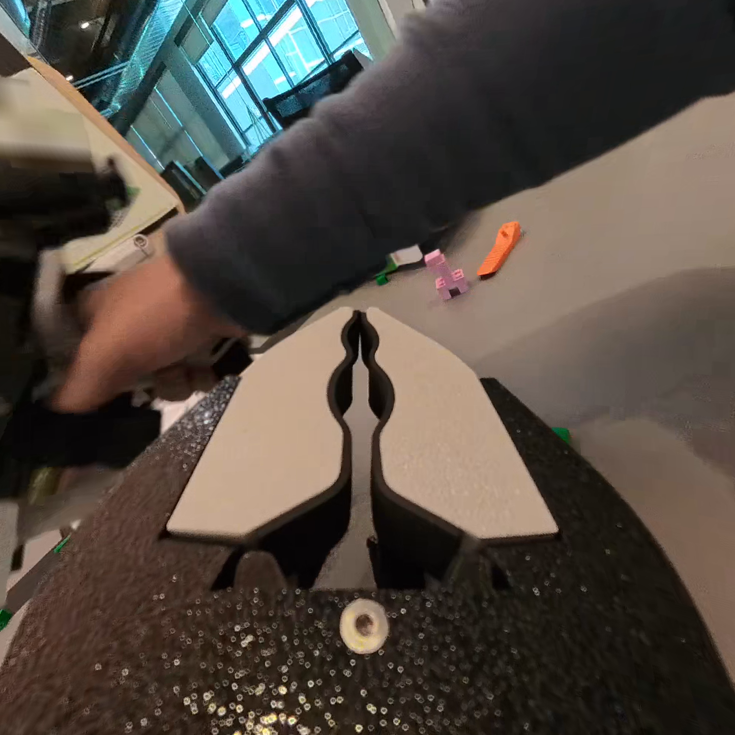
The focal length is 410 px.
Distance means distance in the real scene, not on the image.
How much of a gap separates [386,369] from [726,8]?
145 mm

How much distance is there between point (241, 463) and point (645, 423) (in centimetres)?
16.9

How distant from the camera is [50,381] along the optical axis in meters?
0.158

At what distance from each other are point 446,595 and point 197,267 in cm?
15.1

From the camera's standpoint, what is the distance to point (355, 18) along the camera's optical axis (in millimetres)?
3671

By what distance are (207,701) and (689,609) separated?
6.2 cm

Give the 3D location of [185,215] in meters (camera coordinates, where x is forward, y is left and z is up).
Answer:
(0.166, 0.077, 0.065)

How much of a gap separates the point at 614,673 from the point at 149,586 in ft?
0.193

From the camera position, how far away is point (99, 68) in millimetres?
4557

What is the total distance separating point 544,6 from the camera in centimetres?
12.2

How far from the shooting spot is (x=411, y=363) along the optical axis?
102mm

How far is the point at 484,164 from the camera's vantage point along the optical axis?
15.2 centimetres

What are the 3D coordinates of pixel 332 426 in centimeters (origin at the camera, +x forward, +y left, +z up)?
(8.3, 0.7, -1.1)

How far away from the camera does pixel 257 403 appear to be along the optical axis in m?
0.088

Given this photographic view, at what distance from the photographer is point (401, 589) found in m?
0.175

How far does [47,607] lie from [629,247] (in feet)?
1.055

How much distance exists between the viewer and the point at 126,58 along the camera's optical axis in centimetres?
455.3

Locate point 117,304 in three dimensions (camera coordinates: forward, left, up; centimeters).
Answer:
(17.1, 10.7, 2.8)
